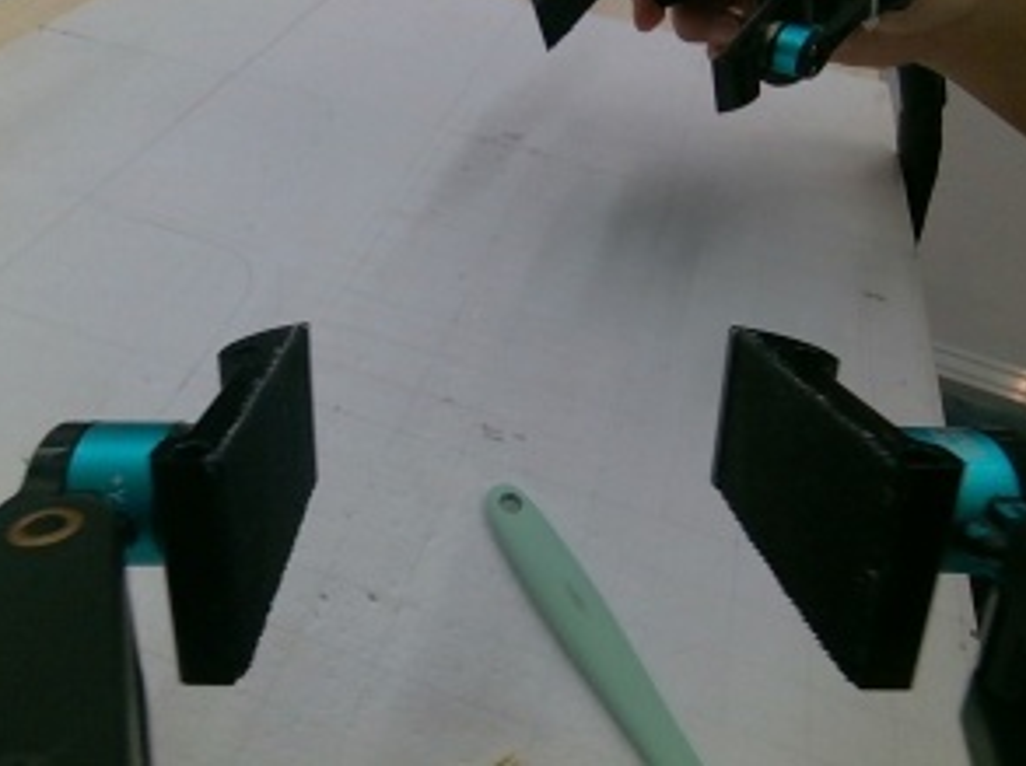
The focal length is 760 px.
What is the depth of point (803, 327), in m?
0.326
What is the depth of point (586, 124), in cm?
42.9
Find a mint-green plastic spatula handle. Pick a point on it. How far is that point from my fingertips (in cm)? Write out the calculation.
Where the fingertips would meet: pixel (510, 395), depth ~ 11.4 cm
Mint-green plastic spatula handle: pixel (576, 613), depth ~ 22.3 cm
Ahead = object depth - fingertip depth = 22.3 - 11.4 = 10.9 cm
Right of the fingertips ~ 2.9 cm
Down from the fingertips ~ 7.2 cm
Distance = sqrt(ahead**2 + right**2 + down**2) = sqrt(10.9**2 + 2.9**2 + 7.2**2) = 13.4 cm
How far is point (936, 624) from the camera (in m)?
0.237
